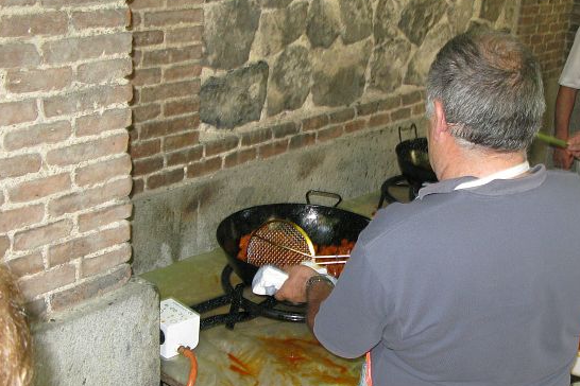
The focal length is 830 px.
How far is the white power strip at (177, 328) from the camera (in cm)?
316.2
